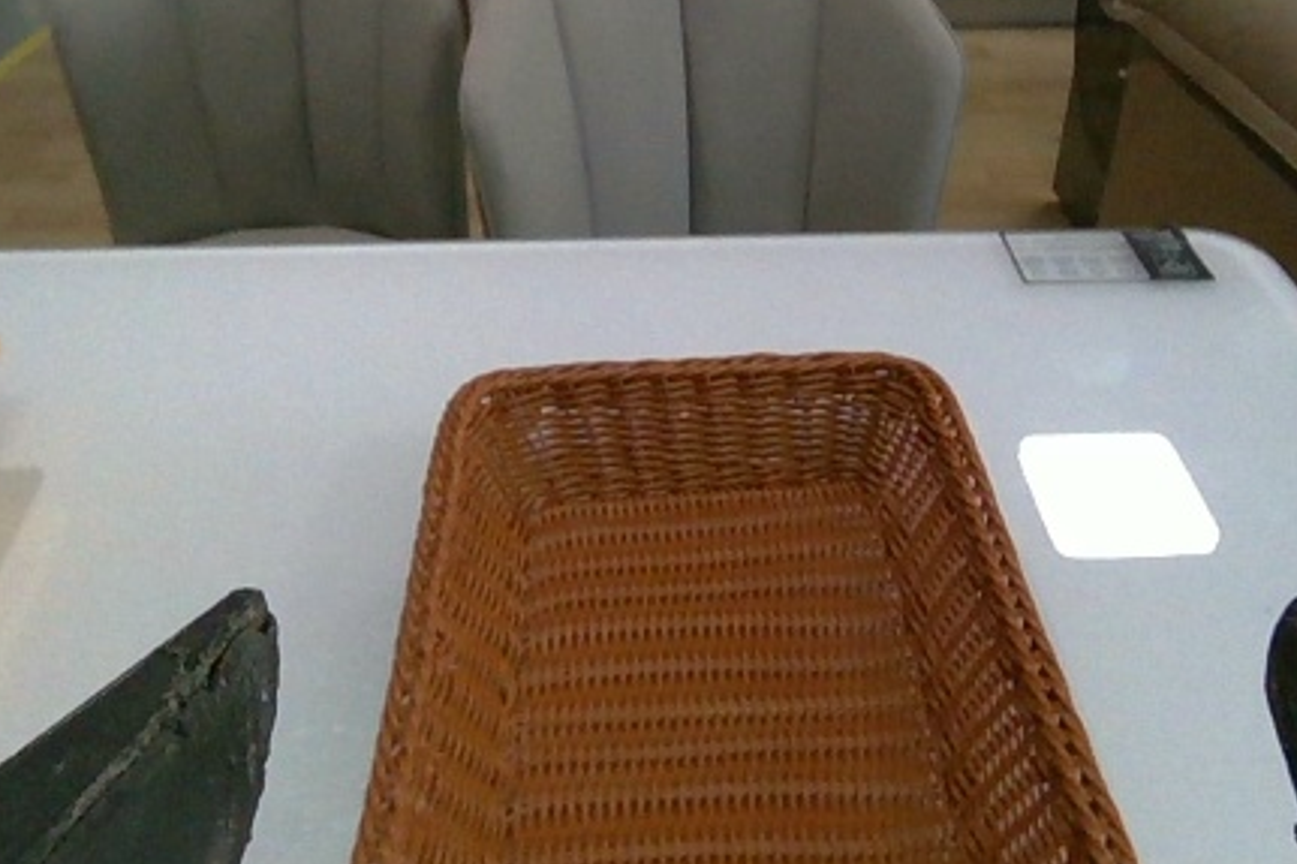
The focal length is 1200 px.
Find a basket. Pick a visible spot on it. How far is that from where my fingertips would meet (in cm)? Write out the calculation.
Where the fingertips would meet: pixel (767, 628), depth ≈ 10.0 cm
Basket: pixel (738, 784), depth ≈ 46.0 cm
Forward = object depth - fingertip depth = 46.0 - 10.0 = 36.0 cm
Right of the fingertips ≈ 1.7 cm
Down from the fingertips ≈ 14.1 cm
Total distance = √(forward² + right² + down²) = √(36.0² + 1.7² + 14.1²) = 38.7 cm
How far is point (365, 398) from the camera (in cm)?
69.7
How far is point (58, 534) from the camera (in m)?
0.603
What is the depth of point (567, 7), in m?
1.078
